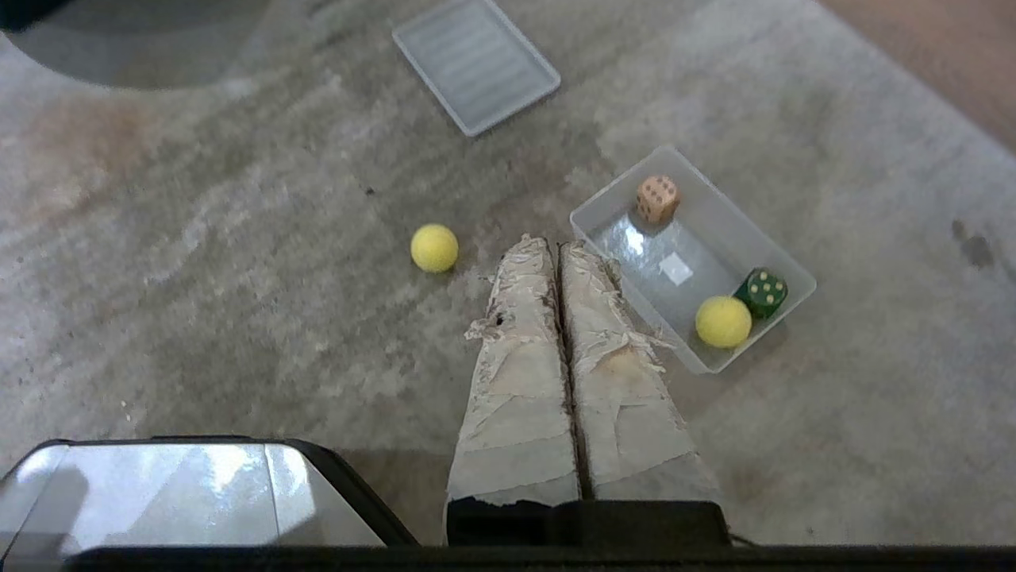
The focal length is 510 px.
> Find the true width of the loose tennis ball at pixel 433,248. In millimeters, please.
The width across the loose tennis ball at pixel 433,248 works out to 65 millimeters.
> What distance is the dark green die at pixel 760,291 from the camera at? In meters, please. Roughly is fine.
The dark green die at pixel 760,291 is at a depth of 0.63 meters.
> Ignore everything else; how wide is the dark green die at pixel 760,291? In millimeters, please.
From the image, the width of the dark green die at pixel 760,291 is estimated at 53 millimeters.
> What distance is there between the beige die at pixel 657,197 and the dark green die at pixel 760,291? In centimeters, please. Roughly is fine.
Taking depth into account, the beige die at pixel 657,197 and the dark green die at pixel 760,291 are 18 centimeters apart.
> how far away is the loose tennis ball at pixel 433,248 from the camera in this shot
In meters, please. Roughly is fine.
The camera is separated from the loose tennis ball at pixel 433,248 by 0.69 meters.
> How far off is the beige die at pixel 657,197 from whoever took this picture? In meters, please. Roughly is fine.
From where the picture was taken, the beige die at pixel 657,197 is about 0.69 meters away.
